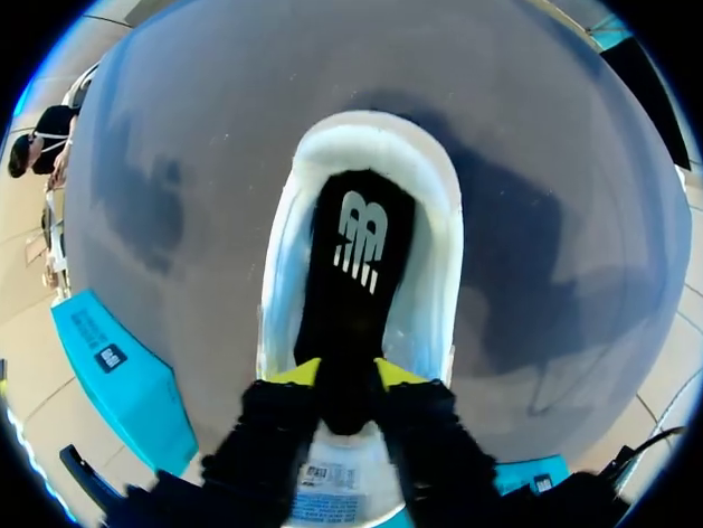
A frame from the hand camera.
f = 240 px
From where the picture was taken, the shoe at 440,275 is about 9 cm away.
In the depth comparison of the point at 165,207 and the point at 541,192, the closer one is the point at 541,192.
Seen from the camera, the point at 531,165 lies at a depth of 14 cm.
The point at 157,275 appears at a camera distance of 22 cm.
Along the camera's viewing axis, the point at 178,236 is 20 cm out.
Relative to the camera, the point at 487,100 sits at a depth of 13 cm.
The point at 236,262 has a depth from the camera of 20 cm.
